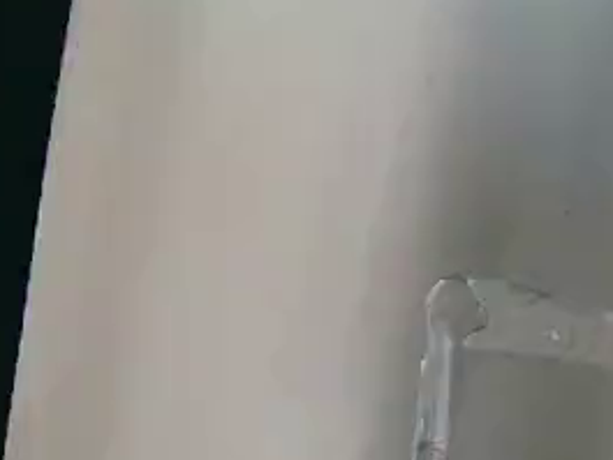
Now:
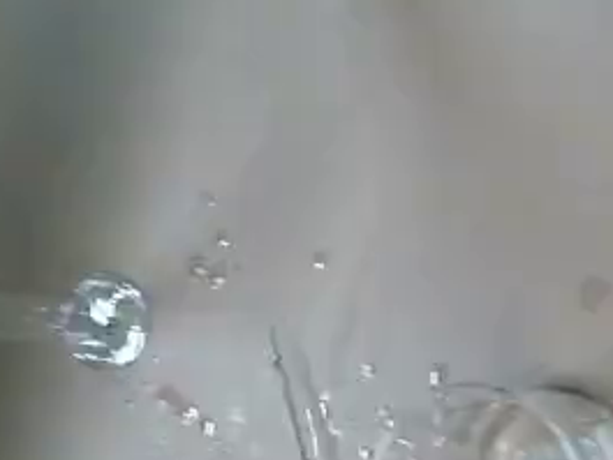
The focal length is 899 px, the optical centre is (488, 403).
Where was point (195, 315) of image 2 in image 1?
out of view
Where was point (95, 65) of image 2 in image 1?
out of view
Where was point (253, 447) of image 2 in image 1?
out of view
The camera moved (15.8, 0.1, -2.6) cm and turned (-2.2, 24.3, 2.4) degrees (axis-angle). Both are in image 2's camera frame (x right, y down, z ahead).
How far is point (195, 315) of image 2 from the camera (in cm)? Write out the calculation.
Match in image 1: out of view, so can't triangulate
Depth ≈ 54.2 cm
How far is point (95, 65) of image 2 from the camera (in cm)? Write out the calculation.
Match in image 1: out of view, so can't triangulate
Depth ≈ 56.4 cm
